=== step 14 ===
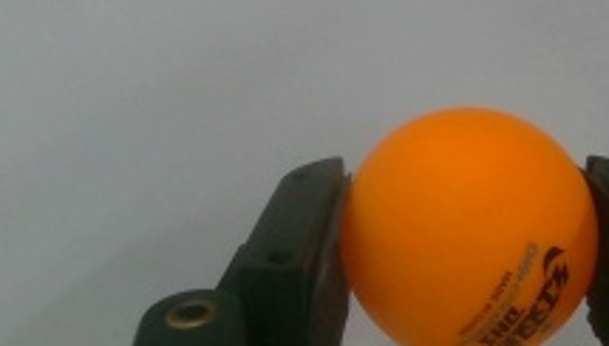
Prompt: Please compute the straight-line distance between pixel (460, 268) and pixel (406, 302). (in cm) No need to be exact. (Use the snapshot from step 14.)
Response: 1

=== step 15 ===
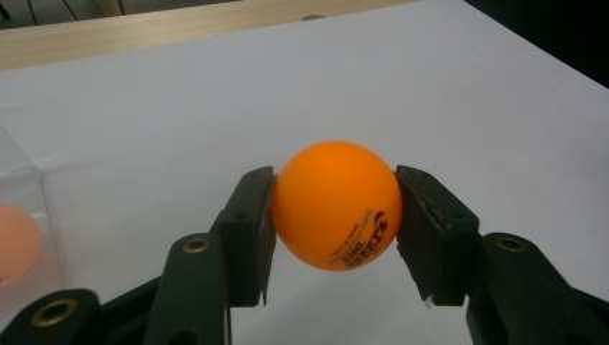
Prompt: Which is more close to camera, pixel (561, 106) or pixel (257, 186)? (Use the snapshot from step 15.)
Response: pixel (257, 186)

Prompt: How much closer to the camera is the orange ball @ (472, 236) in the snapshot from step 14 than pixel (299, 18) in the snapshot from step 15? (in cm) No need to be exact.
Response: 34

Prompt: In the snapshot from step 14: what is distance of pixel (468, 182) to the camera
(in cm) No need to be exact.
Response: 7

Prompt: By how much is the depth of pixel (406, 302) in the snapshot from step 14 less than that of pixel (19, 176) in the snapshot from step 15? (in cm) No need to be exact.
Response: 12

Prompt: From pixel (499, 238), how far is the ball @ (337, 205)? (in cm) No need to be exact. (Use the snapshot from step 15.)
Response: 4

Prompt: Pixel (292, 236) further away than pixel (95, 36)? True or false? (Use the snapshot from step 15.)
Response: False.

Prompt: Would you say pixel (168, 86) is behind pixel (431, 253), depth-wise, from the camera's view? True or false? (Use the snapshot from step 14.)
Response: True.

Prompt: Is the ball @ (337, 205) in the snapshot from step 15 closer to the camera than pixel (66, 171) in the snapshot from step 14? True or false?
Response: True.

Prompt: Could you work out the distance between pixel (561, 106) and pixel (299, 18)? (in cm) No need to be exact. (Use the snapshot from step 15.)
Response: 33

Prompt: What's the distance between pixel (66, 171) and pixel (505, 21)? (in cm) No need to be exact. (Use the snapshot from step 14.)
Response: 15

